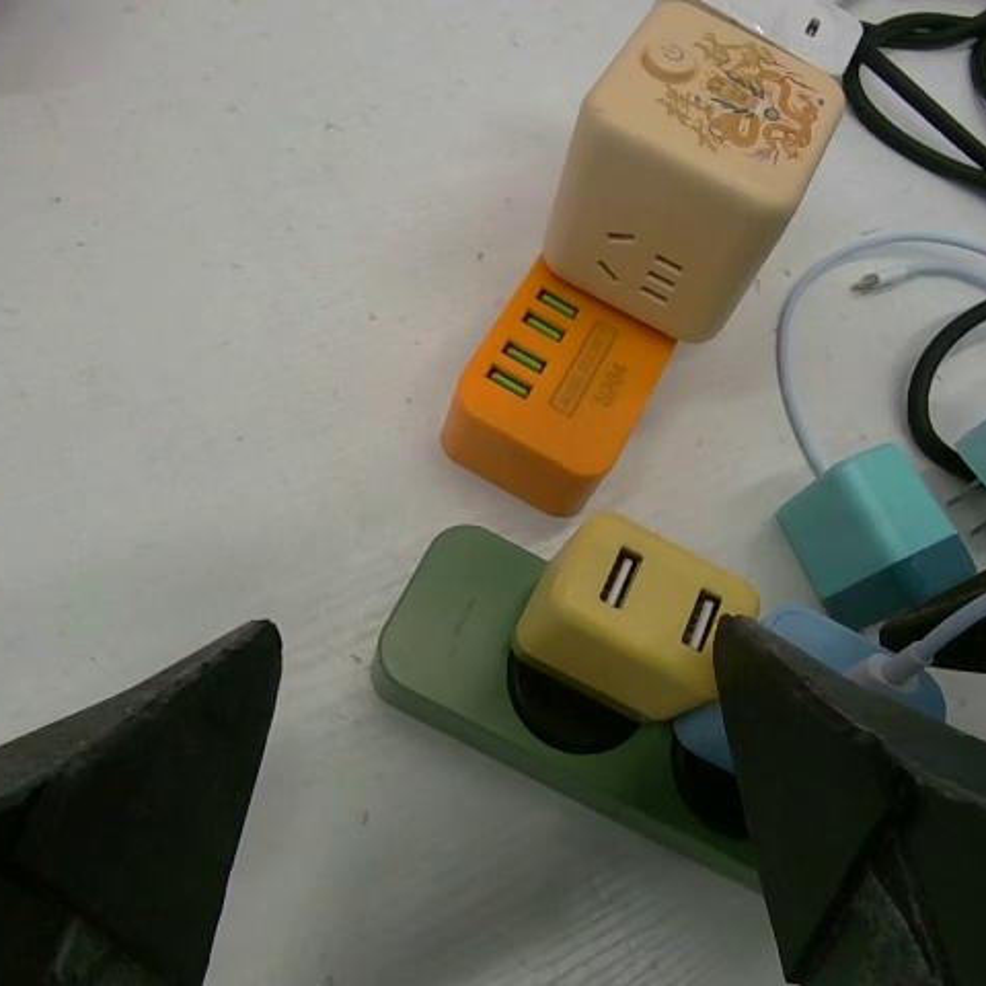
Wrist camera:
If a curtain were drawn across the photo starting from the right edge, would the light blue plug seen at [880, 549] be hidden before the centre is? yes
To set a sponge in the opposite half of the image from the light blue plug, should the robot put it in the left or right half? left
